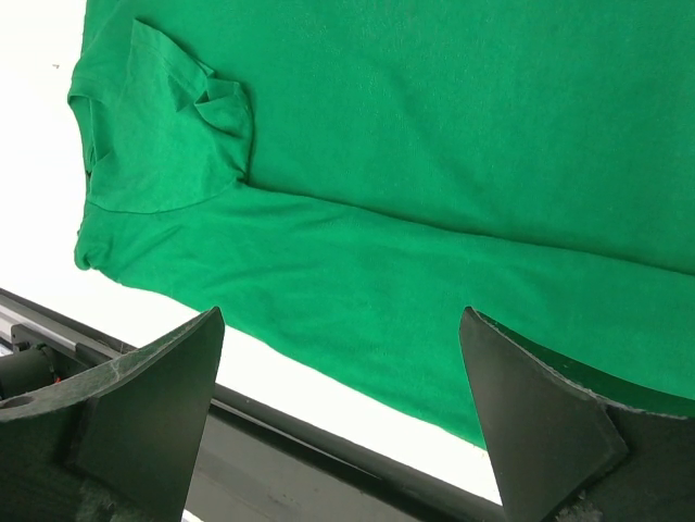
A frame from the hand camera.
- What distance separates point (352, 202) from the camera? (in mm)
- 279 mm
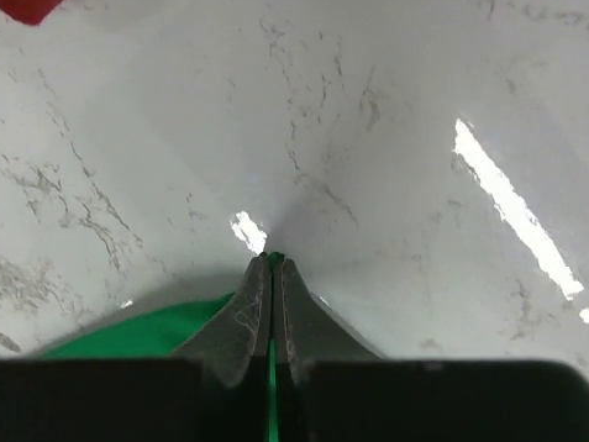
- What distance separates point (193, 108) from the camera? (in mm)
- 143 mm
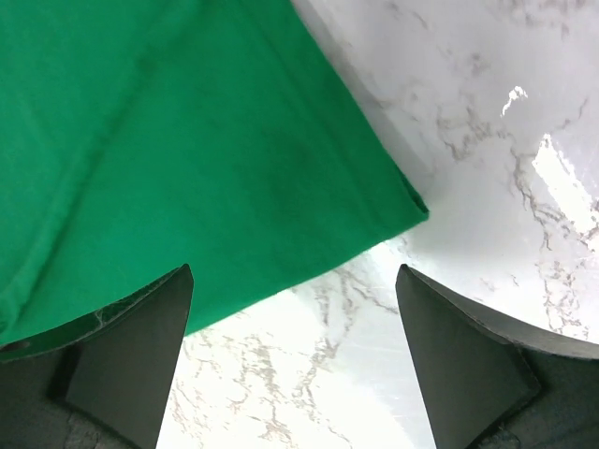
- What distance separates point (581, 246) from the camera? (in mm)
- 134 mm
